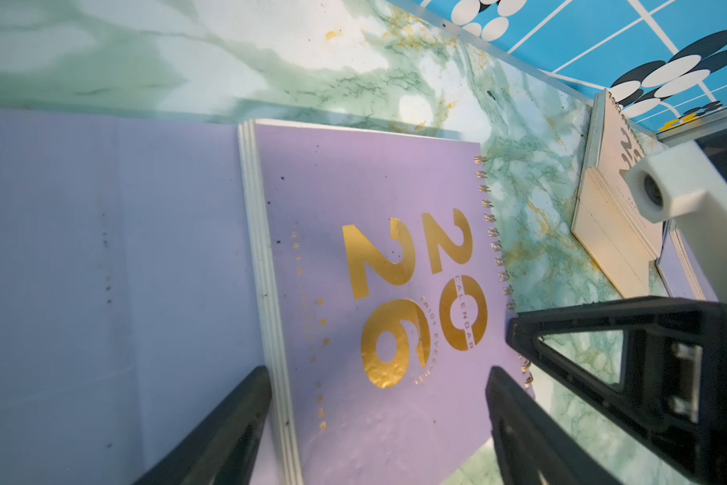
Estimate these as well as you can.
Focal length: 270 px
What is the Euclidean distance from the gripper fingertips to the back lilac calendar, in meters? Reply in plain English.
Something like 0.037 m.

